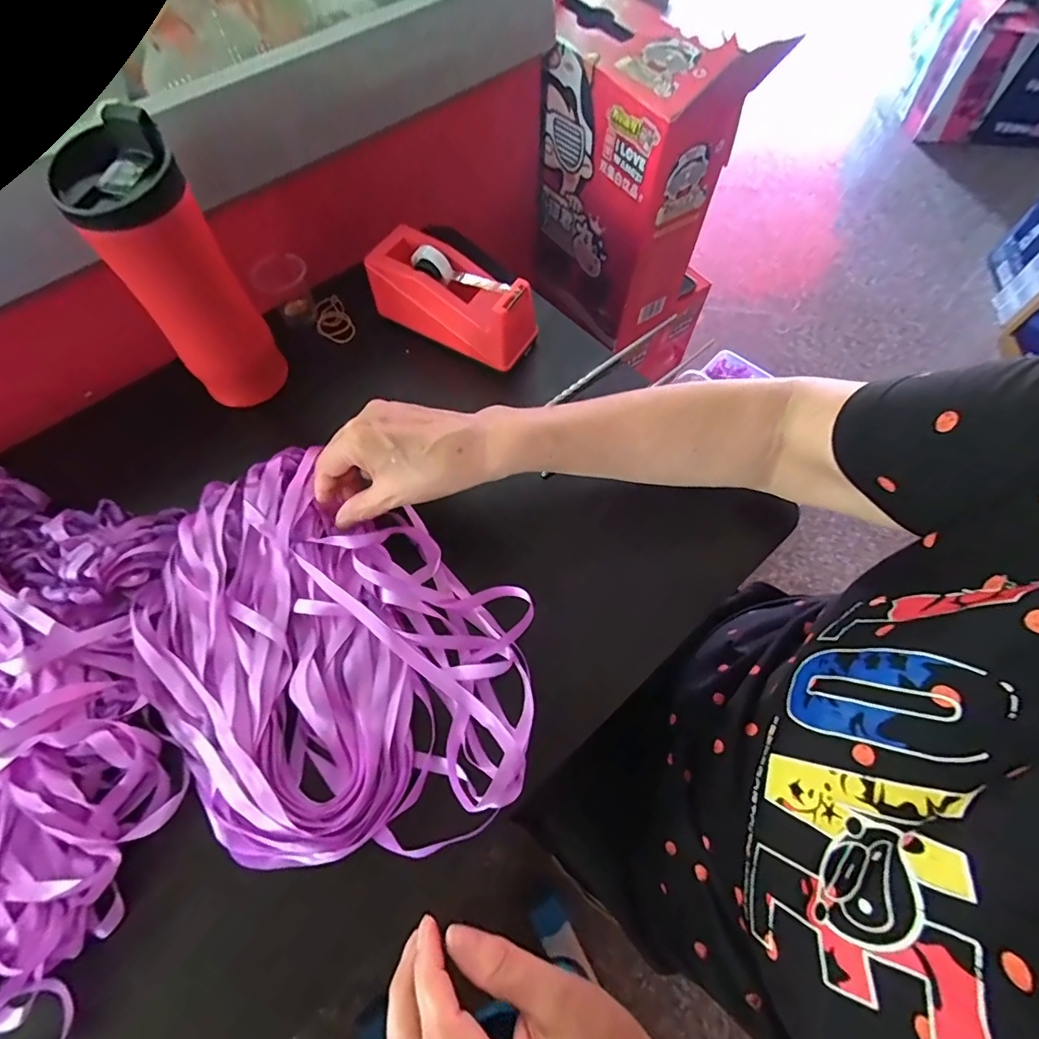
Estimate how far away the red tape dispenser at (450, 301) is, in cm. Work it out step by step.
Opposite edges: (365, 256), (536, 338)
Real size: about 17.1 cm
Apparent size = sqrt((536 - 365)^2 + (338 - 256)^2) = 190 px
Focal length: about 510 px
Depth = focal length * real size / apparent size = 510 * 17.1 / 190 = 45.9 cm
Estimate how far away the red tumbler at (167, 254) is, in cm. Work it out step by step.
Opposite edges: (104, 105), (267, 400)
Real size: about 25.4 cm
Apparent size = sqrt((267 - 104)^2 + (400 - 105)^2) = 337 px
Depth = focal length * real size / apparent size = 510 * 25.4 / 337 = 38.4 cm
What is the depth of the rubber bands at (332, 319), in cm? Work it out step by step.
Opposite edges: (321, 300), (345, 344)
Real size: about 5.0 cm
Apparent size = sqrt((345 - 321)^2 + (344 - 300)^2) = 50 px
Depth = focal length * real size / apparent size = 510 * 5.0 / 50 = 51.0 cm
